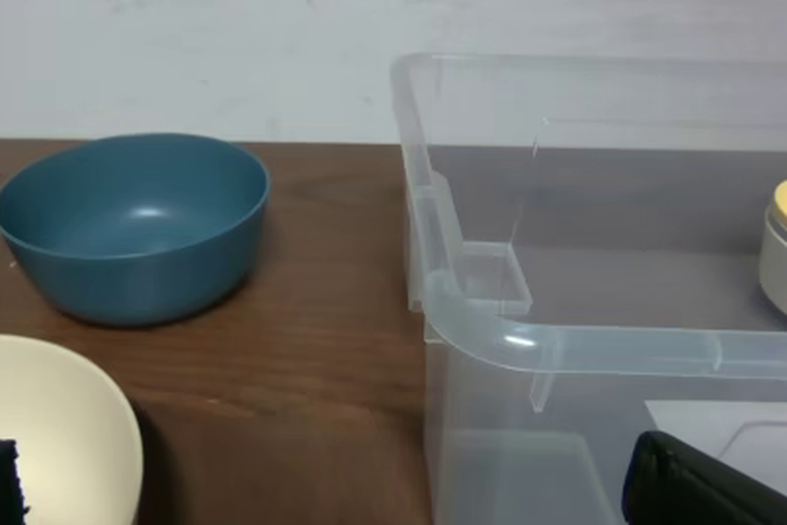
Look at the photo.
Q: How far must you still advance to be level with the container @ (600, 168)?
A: 317 mm
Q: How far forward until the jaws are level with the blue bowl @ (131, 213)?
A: 360 mm
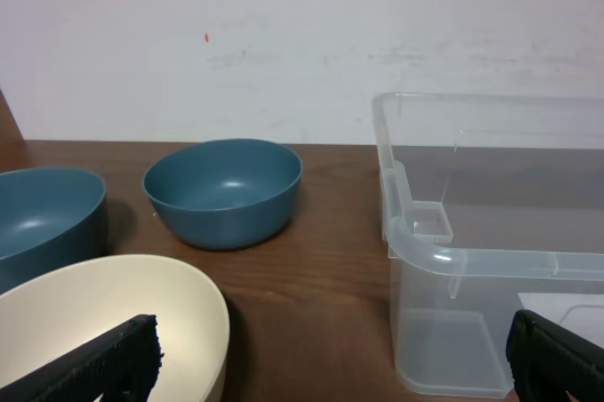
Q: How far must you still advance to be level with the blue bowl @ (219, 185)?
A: 359 mm
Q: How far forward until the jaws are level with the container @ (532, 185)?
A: 317 mm
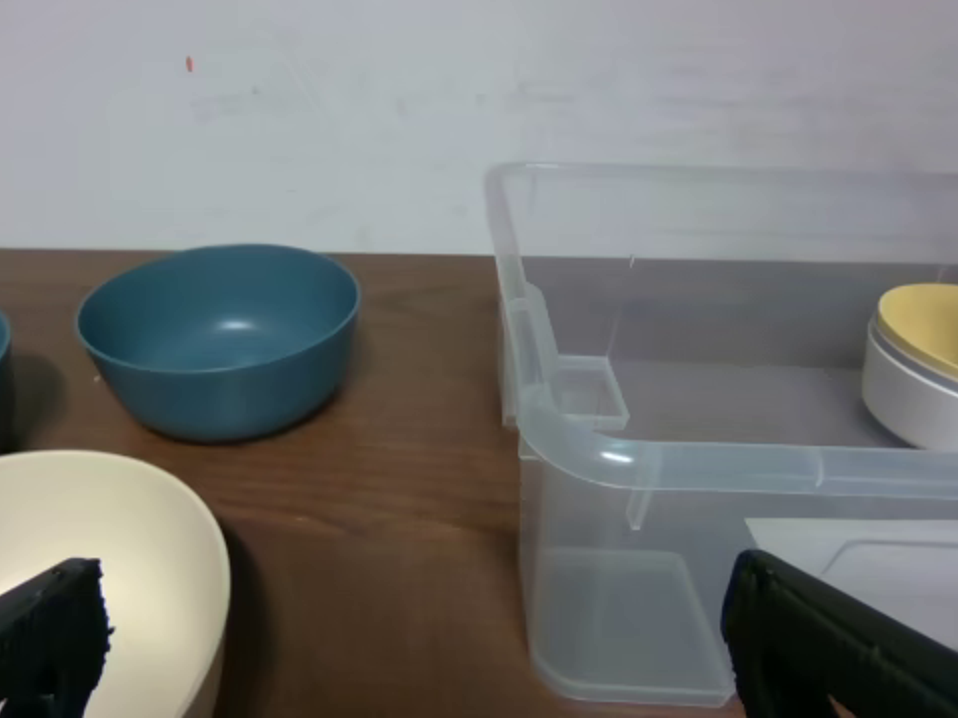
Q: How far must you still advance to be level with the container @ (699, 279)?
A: 318 mm
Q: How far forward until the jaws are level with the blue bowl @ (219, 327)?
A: 360 mm
